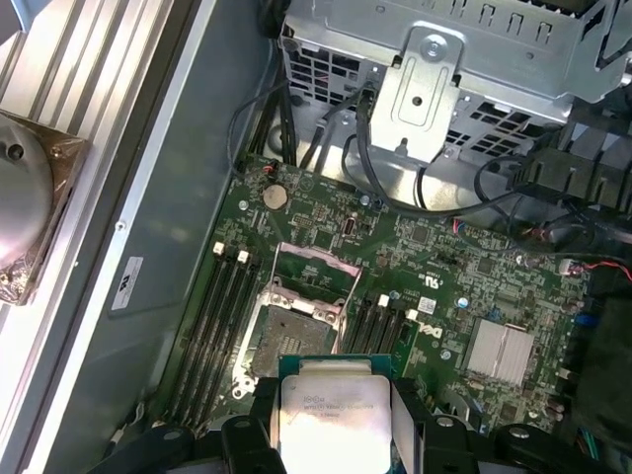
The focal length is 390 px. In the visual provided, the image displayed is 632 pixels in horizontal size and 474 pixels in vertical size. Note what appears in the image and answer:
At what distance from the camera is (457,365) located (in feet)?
1.026

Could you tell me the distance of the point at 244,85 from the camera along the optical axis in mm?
287

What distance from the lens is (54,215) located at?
13.53 inches

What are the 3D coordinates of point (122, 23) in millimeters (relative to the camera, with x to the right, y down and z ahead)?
(-179, -205, 365)

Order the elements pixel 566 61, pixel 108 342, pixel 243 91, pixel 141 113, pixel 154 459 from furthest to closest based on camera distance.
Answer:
pixel 243 91, pixel 566 61, pixel 108 342, pixel 141 113, pixel 154 459

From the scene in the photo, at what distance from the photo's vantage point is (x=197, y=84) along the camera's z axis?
19.8 cm

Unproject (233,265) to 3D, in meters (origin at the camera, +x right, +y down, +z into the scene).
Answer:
(-0.064, 0.019, 0.316)

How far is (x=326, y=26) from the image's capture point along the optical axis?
0.252 metres

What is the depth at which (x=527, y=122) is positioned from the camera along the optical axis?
260 mm

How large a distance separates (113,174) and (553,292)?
32.4 cm

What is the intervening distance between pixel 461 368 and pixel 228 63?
281 millimetres

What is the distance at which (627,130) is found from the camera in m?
0.241

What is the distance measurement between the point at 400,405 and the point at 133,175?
14.8 cm

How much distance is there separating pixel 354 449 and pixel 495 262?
0.735 feet

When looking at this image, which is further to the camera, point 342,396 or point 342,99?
point 342,99

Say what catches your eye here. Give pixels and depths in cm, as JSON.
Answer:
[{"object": "cpu", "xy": [334, 420], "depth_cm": 14.9}]

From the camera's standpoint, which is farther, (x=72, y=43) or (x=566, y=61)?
(x=72, y=43)

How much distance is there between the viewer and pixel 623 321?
10.65 inches
